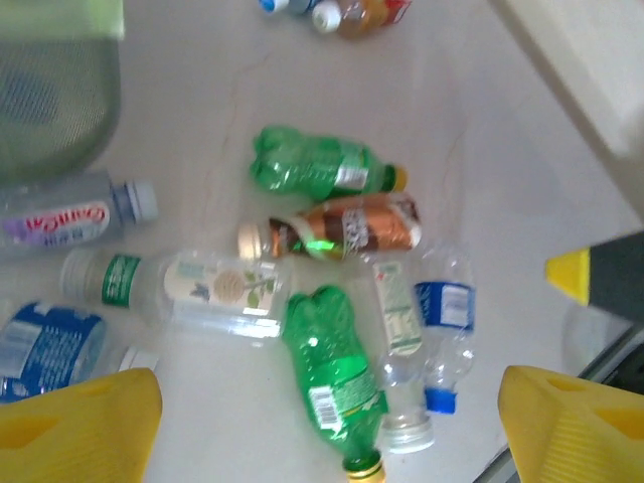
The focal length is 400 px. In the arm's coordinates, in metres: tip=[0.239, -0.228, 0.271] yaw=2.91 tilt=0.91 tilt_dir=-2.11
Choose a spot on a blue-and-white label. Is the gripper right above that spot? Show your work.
Blue-and-white label: at (446, 302)
Going straight down, the gripper lands at: (218, 404)
Error right in the picture ≈ 0.184 m
Error up in the picture ≈ 0.081 m
Picture right, in the arm's axes = (cos(yaw), sin(yaw)) = (cos(2.91), sin(2.91)) = (-0.973, 0.230)
Picture up, in the arm's axes = (-sin(yaw), cos(yaw)) = (-0.230, -0.973)
Move = error right × picture right + error up × picture up = 0.184 × (-0.973, 0.230) + 0.081 × (-0.230, -0.973) = (-0.198, -0.036) m
New position = tip + move = (0.239, -0.228) + (-0.198, -0.036) = (0.041, -0.264) m
Distance to move = √((-0.198)² + (-0.036)²) = 0.201 m
Lined up (within 0.02 m)? 0.201 ≥ 0.02, so no
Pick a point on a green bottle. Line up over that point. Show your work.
Green bottle: at (323, 168)
Going straight down, the gripper lands at: (218, 404)
Error right in the picture ≈ 0.069 m
Error up in the picture ≈ 0.193 m
Picture right, in the arm's axes = (cos(yaw), sin(yaw)) = (cos(2.91), sin(2.91)) = (-0.973, 0.230)
Picture up, in the arm's axes = (-sin(yaw), cos(yaw)) = (-0.230, -0.973)
Move = error right × picture right + error up × picture up = 0.069 × (-0.973, 0.230) + 0.193 × (-0.230, -0.973) = (-0.112, -0.172) m
New position = tip + move = (0.239, -0.228) + (-0.112, -0.172) = (0.127, -0.400) m
Distance to move = √((-0.112)² + (-0.172)²) = 0.205 m
Already lined up (within 0.02 m)? 0.205 ≥ 0.02, so no
